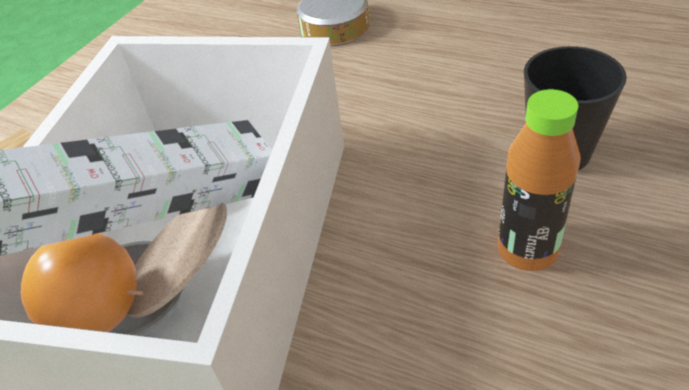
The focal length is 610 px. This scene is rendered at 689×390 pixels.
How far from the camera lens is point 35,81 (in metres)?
2.25

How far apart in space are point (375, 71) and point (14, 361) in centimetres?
45.8

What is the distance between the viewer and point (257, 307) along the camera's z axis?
370 mm

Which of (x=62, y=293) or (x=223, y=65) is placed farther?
(x=223, y=65)

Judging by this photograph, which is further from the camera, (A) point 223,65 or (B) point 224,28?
(B) point 224,28

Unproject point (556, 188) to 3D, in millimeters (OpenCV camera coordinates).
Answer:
(141, -4, 404)

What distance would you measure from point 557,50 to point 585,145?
0.279 feet

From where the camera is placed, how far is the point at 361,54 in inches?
27.51

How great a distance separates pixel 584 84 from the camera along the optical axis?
1.743 feet

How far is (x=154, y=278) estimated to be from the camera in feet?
1.41

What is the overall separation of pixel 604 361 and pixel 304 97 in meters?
0.28

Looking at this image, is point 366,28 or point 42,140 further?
point 366,28

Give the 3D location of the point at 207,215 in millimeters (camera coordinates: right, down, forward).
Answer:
(-99, 15, 441)

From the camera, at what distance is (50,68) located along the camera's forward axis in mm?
2308

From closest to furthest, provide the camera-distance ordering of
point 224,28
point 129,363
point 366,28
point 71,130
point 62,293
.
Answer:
point 129,363, point 62,293, point 71,130, point 366,28, point 224,28

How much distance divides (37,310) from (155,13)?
550 mm

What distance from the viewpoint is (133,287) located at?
0.41 metres

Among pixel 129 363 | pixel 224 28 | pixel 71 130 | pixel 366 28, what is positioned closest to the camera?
pixel 129 363

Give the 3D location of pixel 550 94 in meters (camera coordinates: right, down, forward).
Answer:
(0.132, -0.064, 0.389)

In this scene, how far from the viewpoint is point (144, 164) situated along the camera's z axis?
1.230 feet

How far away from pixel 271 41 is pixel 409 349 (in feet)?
0.90

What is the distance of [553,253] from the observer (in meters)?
0.46

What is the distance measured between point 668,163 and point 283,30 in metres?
0.46
